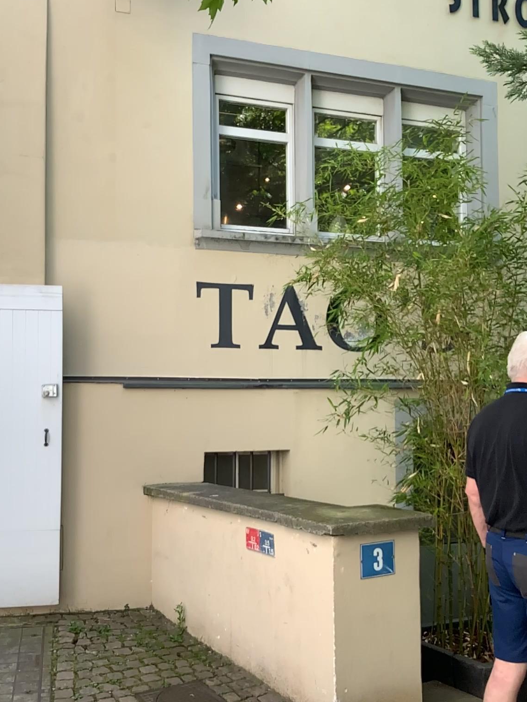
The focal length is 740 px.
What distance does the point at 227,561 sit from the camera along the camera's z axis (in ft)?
13.7

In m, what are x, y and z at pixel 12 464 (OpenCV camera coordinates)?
(-1.60, 0.72, 4.67)

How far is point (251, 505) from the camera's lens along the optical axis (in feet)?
13.4

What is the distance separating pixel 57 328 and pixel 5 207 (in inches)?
36.3

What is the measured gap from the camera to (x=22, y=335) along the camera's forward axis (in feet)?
15.6

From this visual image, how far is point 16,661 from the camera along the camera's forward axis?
3.97 meters

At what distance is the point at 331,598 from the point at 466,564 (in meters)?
1.26

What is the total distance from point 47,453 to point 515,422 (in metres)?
3.14

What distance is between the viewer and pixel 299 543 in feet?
11.6

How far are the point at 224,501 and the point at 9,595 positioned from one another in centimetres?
156

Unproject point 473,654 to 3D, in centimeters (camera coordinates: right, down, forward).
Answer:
(118, 170, 413)

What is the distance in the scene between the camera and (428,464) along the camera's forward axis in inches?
171

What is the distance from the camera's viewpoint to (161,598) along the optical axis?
16.1 feet

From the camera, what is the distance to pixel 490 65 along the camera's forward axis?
2589mm

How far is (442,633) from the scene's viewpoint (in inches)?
168

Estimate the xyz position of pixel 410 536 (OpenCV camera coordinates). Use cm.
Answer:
(71, 89, 356)
